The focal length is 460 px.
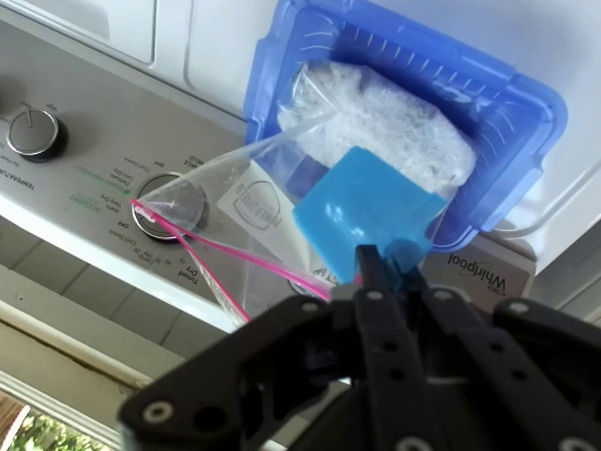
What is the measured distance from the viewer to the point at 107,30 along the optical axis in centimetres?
49.0

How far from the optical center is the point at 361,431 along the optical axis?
8.2 cm

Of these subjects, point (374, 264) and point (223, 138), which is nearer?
point (374, 264)

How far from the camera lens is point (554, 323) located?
0.376 feet

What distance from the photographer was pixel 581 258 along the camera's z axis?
1.722 ft

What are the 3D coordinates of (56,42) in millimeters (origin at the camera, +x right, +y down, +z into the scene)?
(-268, -200, 503)

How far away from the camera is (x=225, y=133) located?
1.600ft

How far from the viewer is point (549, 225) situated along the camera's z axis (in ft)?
1.44

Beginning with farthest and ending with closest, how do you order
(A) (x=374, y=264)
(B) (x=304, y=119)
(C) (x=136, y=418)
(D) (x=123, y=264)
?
(D) (x=123, y=264) > (B) (x=304, y=119) > (A) (x=374, y=264) > (C) (x=136, y=418)

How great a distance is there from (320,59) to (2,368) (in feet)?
1.86

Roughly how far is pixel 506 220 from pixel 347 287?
360 millimetres

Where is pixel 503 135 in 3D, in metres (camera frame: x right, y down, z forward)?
(0.170, -0.075, 0.386)

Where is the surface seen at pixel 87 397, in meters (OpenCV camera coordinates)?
(-0.282, 0.228, 0.606)

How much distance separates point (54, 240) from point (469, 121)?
0.43m

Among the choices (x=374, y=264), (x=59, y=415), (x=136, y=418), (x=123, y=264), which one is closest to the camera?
(x=136, y=418)

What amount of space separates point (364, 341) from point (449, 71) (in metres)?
0.33

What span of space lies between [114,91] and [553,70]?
1.366 ft

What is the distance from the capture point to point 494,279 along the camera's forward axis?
46.0 cm

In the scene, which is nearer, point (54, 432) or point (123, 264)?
point (123, 264)

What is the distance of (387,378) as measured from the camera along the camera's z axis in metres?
0.09

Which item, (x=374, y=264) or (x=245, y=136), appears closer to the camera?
(x=374, y=264)

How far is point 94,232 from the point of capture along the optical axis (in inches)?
17.89

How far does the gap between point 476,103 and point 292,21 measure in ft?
0.55
